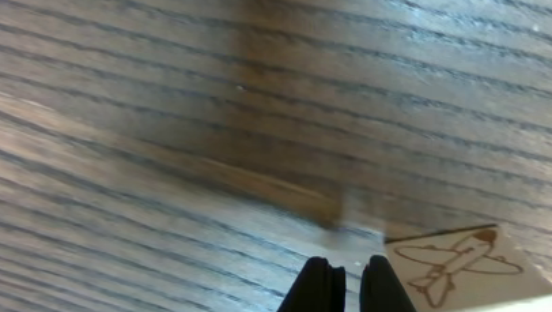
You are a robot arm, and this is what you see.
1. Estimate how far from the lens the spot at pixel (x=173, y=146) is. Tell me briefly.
Depth: 107 millimetres.
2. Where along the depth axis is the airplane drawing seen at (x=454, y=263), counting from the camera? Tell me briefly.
It's about 97 millimetres away.
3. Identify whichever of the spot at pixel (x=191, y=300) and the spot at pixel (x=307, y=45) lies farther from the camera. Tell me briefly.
That's the spot at pixel (x=191, y=300).
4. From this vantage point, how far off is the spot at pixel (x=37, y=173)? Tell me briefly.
Its depth is about 112 millimetres.
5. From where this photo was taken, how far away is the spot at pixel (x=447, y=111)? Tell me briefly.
About 99 millimetres.
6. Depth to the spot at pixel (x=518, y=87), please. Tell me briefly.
I'd estimate 95 millimetres.
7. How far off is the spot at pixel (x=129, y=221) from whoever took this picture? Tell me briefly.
Around 114 millimetres.
